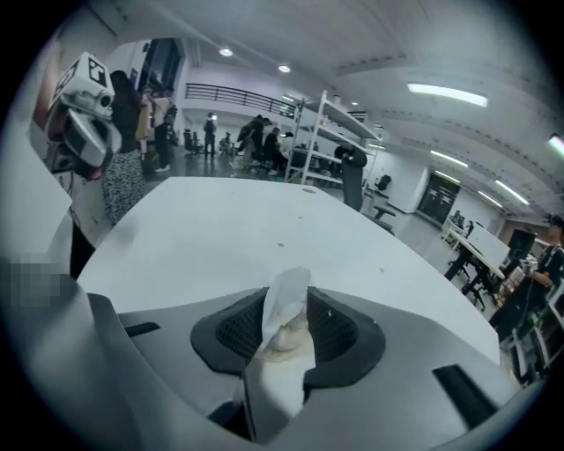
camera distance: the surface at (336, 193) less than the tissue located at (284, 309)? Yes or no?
No
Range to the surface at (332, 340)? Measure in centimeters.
7 cm
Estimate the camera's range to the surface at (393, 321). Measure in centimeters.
10 cm
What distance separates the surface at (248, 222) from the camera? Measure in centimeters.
23 cm
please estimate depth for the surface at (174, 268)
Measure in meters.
0.12 m
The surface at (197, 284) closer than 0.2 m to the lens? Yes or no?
Yes
